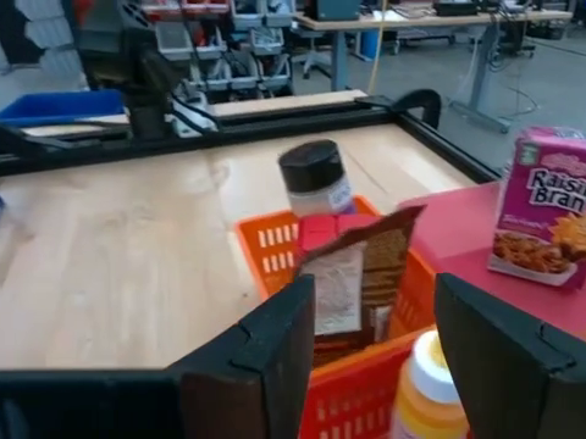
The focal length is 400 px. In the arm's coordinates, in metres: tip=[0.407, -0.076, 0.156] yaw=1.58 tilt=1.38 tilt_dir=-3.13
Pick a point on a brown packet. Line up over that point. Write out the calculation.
Brown packet: at (355, 266)
Spot straight below the gripper: below the picture
Gap right in the picture ≈ 0.001 m
Gap up in the picture ≈ 0.085 m
Picture right, in the arm's axes = (cos(yaw), sin(yaw)) = (cos(1.58), sin(1.58)) = (-0.009, 1.000)
Picture up, in the arm's axes = (-sin(yaw), cos(yaw)) = (-1.000, -0.009)
Move = gap right · picture right + gap up · picture up = 0.001 · (-0.009, 1.000) + 0.085 · (-1.000, -0.009) = (-0.085, 0.000) m
Goal = tip + move = (0.407, -0.076) + (-0.085, 0.000) = (0.322, -0.076) m
Distance to move = √((-0.085)² + 0.000²) = 0.085 m
Already lined up (within 0.02 m)? 0.085 ≥ 0.02, so no
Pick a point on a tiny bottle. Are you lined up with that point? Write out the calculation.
Tiny bottle: at (310, 164)
Spot straight below the gripper: below the picture
Gap right in the picture ≈ -0.027 m
Gap up in the picture ≈ 0.160 m
Picture right, in the arm's axes = (cos(yaw), sin(yaw)) = (cos(1.58), sin(1.58)) = (-0.009, 1.000)
Picture up, in the arm's axes = (-sin(yaw), cos(yaw)) = (-1.000, -0.009)
Move = gap right · picture right + gap up · picture up = -0.027 · (-0.009, 1.000) + 0.160 · (-1.000, -0.009) = (-0.160, -0.028) m
Goal = tip + move = (0.407, -0.076) + (-0.160, -0.028) = (0.247, -0.104) m
Distance to move = √((-0.160)² + (-0.028)²) = 0.162 m
Lined up (within 0.02 m)? 0.162 ≥ 0.02, so no
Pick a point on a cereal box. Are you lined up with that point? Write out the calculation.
Cereal box: at (568, 174)
Spot straight below the gripper: below the picture
Gap right in the picture ≈ 0.155 m
Gap up in the picture ≈ 0.170 m
Picture right, in the arm's axes = (cos(yaw), sin(yaw)) = (cos(1.58), sin(1.58)) = (-0.009, 1.000)
Picture up, in the arm's axes = (-sin(yaw), cos(yaw)) = (-1.000, -0.009)
Move = gap right · picture right + gap up · picture up = 0.155 · (-0.009, 1.000) + 0.170 · (-1.000, -0.009) = (-0.171, 0.153) m
Goal = tip + move = (0.407, -0.076) + (-0.171, 0.153) = (0.236, 0.077) m
Distance to move = √((-0.171)² + 0.153²) = 0.229 m
Lined up (within 0.02 m)? 0.229 ≥ 0.02, so no
